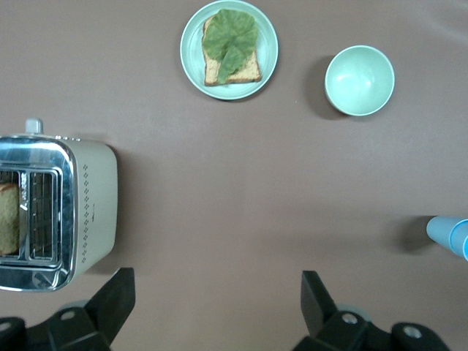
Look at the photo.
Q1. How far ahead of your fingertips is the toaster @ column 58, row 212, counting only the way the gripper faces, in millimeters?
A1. 278 millimeters

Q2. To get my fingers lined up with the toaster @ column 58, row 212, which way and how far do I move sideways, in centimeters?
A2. left 27.1 centimeters

